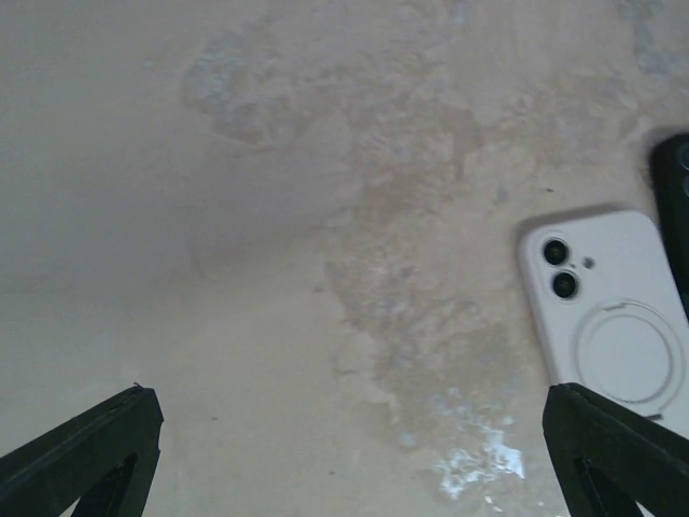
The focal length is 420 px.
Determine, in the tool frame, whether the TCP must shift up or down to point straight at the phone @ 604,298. Down
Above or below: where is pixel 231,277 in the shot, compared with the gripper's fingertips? Above
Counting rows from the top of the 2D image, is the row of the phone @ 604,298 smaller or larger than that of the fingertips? Smaller
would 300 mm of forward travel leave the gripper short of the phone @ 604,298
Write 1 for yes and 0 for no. 0
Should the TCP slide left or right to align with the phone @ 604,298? Right
